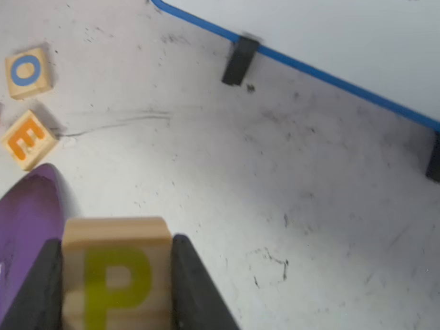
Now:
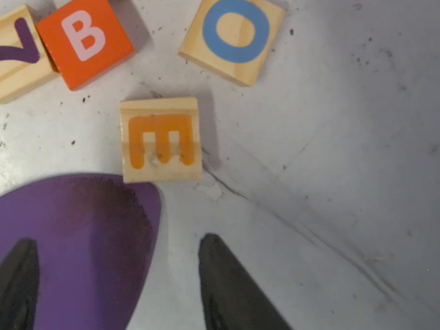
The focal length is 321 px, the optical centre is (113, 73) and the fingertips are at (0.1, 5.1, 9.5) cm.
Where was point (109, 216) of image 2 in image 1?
[28, 191]
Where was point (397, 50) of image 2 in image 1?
[99, 24]
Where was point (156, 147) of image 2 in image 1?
[25, 143]
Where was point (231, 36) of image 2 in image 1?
[25, 74]
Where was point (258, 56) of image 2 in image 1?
[40, 71]
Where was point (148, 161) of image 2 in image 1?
[26, 151]
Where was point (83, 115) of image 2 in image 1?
out of view
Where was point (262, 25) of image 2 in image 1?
[33, 59]
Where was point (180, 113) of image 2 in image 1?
[26, 120]
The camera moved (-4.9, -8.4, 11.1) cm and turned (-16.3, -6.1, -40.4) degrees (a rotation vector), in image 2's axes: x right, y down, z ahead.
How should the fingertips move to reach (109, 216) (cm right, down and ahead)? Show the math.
Match in image 1: (28, 191)
Lens distortion: small
Corrected for the turn = (28, 191) rotated by (16.3, 6.1, 40.4) degrees = (41, 34)
Shift in y = 34 - 216 = -182 px
Pixels from centre = 34 - 73 = -39 px
Depth = (focal length * move down - pixels from centre * move ahead) / shift = (321 * (-8.4) - (-39) * 11.1) / (-182) = (-2696.4 - (-432.9)) / (-182) = -2263.5 / (-182) = 12.4 cm
Right of the camera: about -0.2 cm
Down from the camera: about 5.2 cm
Offset = (right, down, depth) - fingertips = (-0.2, 5.2, 12.4) - (0.1, 5.1, 9.5) = (-0.3, 0.1, 2.9) cm
If I closed now, would that point be between the fingertips? no
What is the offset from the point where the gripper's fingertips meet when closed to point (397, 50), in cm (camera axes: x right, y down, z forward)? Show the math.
Match in image 1: (99, 24)
Lens distortion: small
Corrected for the turn = (99, 24) rotated by (16.3, 6.1, 40.4) degrees = (202, -54)
Shift in x = 202 - 397 = -195 px
Pixels from centre = 202 - 113 = 89 px
Depth = (focal length * move right - pixels from centre * move ahead) / shift = (321 * (-4.9) - 89 * 11.1) / (-195) = (-1572.9 - 987.9) / (-195) = -2560.8 / (-195) = 13.1 cm
Right of the camera = (x - centre x) * depth / focal length = (397 - 113) * 13.1 / 321 = 11.6 cm
Down from the camera = (y - centre y) * depth / focal length = (50 - 73) * 13.1 / 321 = -0.9 cm
Offset = (right, down, depth) - fingertips = (11.6, -0.9, 13.1) - (0.1, 5.1, 9.5) = (11.5, -6.0, 3.6) cm
If I closed now, would that point be between the fingertips? no
